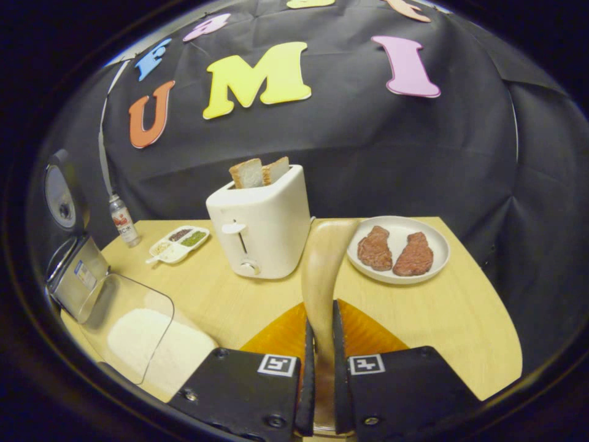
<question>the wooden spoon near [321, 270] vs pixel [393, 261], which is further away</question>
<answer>Pixel [393, 261]</answer>
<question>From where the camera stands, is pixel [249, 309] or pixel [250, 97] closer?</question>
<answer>Pixel [249, 309]</answer>
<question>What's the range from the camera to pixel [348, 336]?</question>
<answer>9.0 cm</answer>
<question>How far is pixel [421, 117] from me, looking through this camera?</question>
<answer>40.9 cm</answer>
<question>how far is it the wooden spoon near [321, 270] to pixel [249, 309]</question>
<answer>21.9 cm</answer>
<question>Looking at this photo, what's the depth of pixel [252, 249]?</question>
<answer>29.1 cm</answer>
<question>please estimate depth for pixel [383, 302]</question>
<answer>23.7 cm</answer>
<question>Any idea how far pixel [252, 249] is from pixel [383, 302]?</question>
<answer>21.1 cm</answer>
